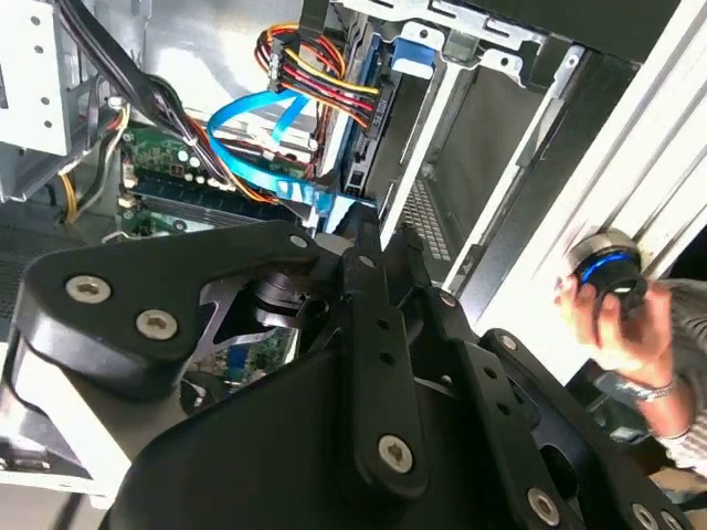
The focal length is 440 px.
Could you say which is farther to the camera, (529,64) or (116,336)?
(529,64)

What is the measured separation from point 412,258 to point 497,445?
0.072 metres

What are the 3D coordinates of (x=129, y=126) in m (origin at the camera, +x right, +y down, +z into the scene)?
(-0.171, -0.105, 0.335)

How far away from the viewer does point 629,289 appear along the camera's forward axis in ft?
1.329

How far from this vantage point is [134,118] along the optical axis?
0.336 meters

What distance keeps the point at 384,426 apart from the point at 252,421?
2.0 centimetres

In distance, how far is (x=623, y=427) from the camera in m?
1.929

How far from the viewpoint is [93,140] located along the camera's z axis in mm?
272

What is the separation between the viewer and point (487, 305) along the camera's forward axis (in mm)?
238

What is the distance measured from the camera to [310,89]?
0.612 ft

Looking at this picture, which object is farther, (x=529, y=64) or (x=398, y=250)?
(x=529, y=64)

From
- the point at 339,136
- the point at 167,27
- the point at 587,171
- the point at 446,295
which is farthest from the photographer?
the point at 587,171

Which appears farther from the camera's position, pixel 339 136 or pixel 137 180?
pixel 137 180

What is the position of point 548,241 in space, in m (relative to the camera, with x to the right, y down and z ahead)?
(0.195, -0.022, 0.433)

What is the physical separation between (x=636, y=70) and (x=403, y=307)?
0.439 ft

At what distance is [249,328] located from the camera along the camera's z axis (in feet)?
0.339

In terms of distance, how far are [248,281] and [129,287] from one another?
27 millimetres

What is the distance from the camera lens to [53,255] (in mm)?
71

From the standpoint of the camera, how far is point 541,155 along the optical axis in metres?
0.187

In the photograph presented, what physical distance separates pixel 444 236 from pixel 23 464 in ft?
1.205

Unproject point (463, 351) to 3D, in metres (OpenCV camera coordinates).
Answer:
(0.024, 0.019, 0.095)

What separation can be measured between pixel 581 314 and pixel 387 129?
0.319 metres

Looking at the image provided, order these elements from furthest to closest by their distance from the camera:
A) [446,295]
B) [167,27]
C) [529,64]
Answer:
[167,27] > [529,64] > [446,295]
